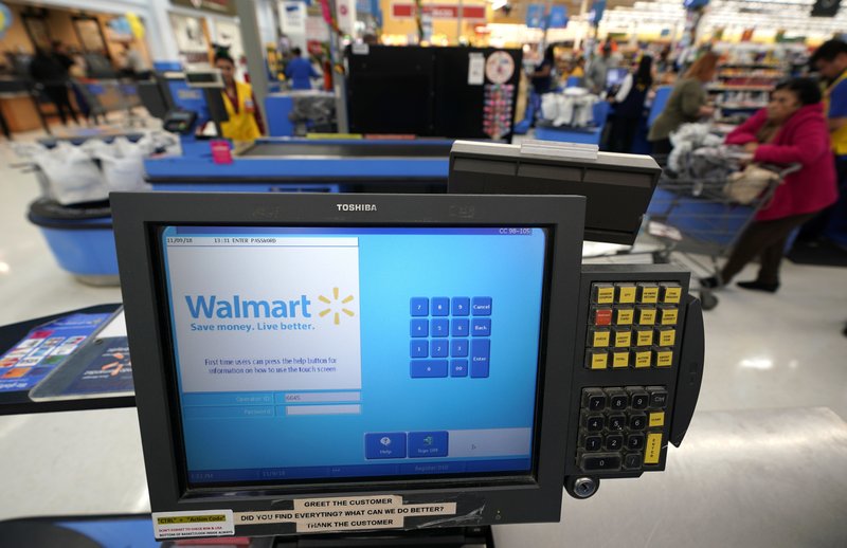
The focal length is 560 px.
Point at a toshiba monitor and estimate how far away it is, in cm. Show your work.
Pixel: (349, 358)
Edge pixels: (133, 358), (572, 358)
Size in pixels = 572 - 133 = 439 px
Physical size ≈ 36.2 cm
Depth = focal length · physical size / size in pixels = 560 · 36.2 / 439 = 46.2 cm
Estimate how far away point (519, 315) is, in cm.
46.6
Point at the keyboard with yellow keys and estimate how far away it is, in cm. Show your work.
Pixel: (631, 370)
Edge pixels: (589, 495), (650, 265)
Size in pixels = √((650 - 589)² + (495 - 265)²) = 238 px
Physical size ≈ 20.9 cm
Depth = focal length · physical size / size in pixels = 560 · 20.9 / 238 = 49.2 cm
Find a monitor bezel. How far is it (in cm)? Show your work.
Pixel: (327, 212)
Edge pixels: (127, 313), (572, 351)
Size in pixels = √((572 - 127)² + (351 - 313)²) = 447 px
Physical size ≈ 35.6 cm
Depth = focal length · physical size / size in pixels = 560 · 35.6 / 447 = 44.6 cm
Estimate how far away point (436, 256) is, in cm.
45.3
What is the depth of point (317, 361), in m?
0.46
